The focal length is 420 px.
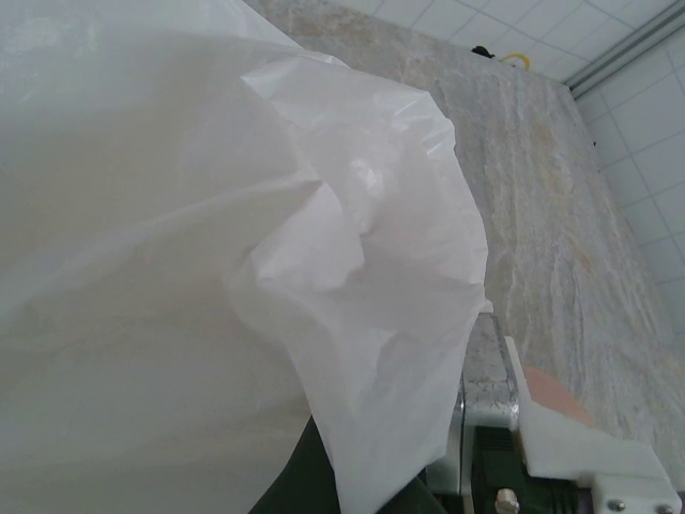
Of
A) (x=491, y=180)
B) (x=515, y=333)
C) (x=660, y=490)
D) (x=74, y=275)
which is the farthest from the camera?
(x=491, y=180)

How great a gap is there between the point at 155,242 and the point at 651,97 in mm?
778

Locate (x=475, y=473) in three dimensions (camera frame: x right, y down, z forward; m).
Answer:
(0.030, 0.047, 0.092)

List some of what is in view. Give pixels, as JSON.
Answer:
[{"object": "white film", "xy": [214, 269]}]

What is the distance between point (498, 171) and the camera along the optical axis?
1.603 feet

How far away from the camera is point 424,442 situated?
7.8 cm

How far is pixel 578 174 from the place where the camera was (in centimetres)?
60.1

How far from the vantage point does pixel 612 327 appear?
0.506m

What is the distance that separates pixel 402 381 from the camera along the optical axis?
3.32 inches

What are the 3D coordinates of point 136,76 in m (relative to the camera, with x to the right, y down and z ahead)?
(-0.114, -0.102, 0.232)

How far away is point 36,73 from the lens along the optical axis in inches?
8.72

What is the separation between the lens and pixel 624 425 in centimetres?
44.8

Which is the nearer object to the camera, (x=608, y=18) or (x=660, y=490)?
(x=660, y=490)

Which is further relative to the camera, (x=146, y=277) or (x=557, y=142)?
(x=557, y=142)

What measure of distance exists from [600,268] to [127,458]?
563 millimetres

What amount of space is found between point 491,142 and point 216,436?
44.1 centimetres

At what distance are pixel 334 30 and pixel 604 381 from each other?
1.548 feet

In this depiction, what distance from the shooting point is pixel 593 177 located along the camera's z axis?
2.056 feet
